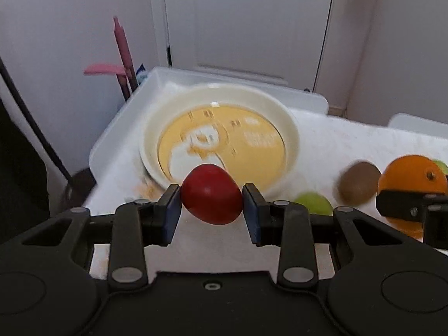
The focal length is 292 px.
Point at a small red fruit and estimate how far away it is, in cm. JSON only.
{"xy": [212, 194], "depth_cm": 14.1}
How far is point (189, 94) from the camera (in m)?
0.41
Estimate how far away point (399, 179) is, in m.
0.16
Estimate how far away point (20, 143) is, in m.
0.57
